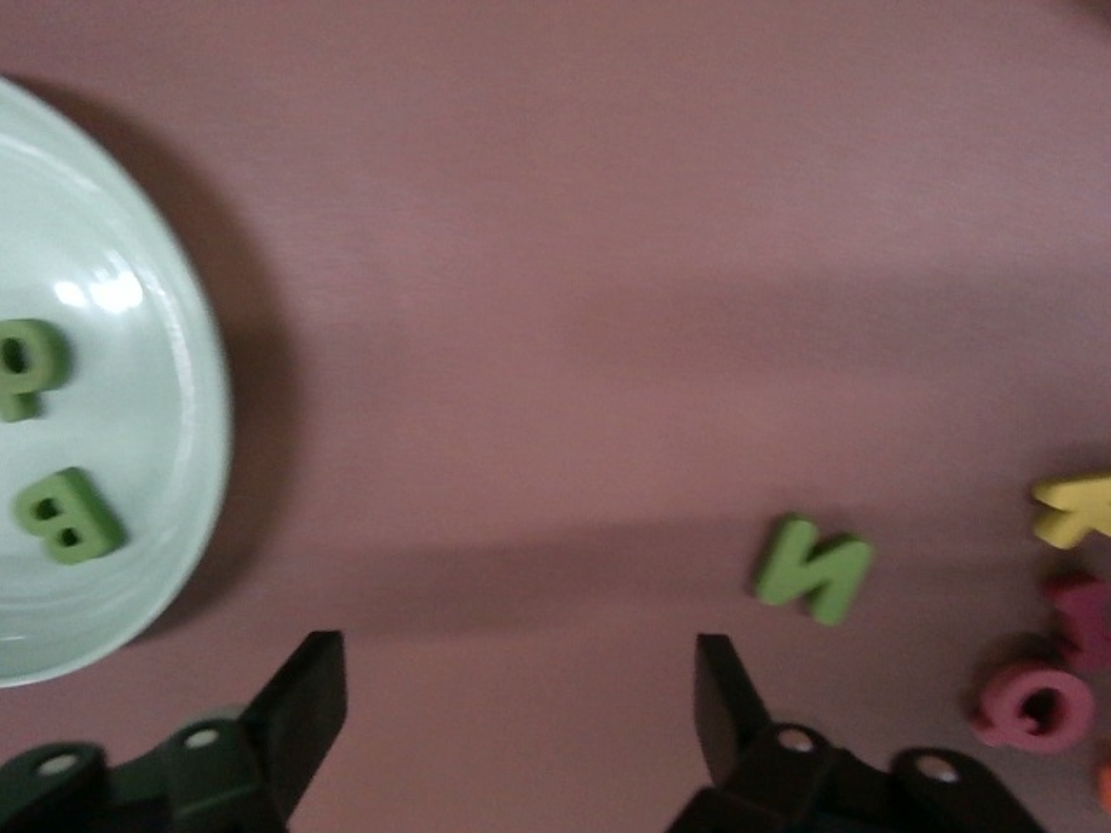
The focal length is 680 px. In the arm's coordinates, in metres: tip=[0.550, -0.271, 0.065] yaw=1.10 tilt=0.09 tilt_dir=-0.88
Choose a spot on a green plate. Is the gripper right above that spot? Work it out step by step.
Green plate: at (94, 268)
Where the gripper would land: (539, 565)
Gap right in the image ≈ -0.141 m
Gap up in the image ≈ 0.105 m
Image right, in the arm's axes = (cos(yaw), sin(yaw)) = (cos(1.10), sin(1.10)) = (0.454, 0.891)
Image up, in the arm's axes = (-sin(yaw), cos(yaw)) = (-0.891, 0.454)
Move = gap right × image right + gap up × image up = -0.141 × (0.454, 0.891) + 0.105 × (-0.891, 0.454) = (-0.158, -0.078) m
Target = tip + move = (0.550, -0.271) + (-0.158, -0.078) = (0.392, -0.349) m
Length of the move = √((-0.158)² + (-0.078)²) = 0.176 m
Lined up (within 0.02 m)? 0.176 ≥ 0.02, so no
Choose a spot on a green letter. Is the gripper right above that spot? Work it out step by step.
Green letter: at (59, 507)
Where the gripper would land: (539, 565)
Gap right in the image ≈ -0.166 m
Gap up in the image ≈ 0.024 m
Image right, in the arm's axes = (cos(yaw), sin(yaw)) = (cos(1.10), sin(1.10)) = (0.454, 0.891)
Image up, in the arm's axes = (-sin(yaw), cos(yaw)) = (-0.891, 0.454)
Move = gap right × image right + gap up × image up = -0.166 × (0.454, 0.891) + 0.024 × (-0.891, 0.454) = (-0.097, -0.137) m
Target = tip + move = (0.550, -0.271) + (-0.097, -0.137) = (0.453, -0.408) m
Length of the move = √((-0.097)² + (-0.137)²) = 0.168 m
Lined up (within 0.02 m)? 0.168 ≥ 0.02, so no
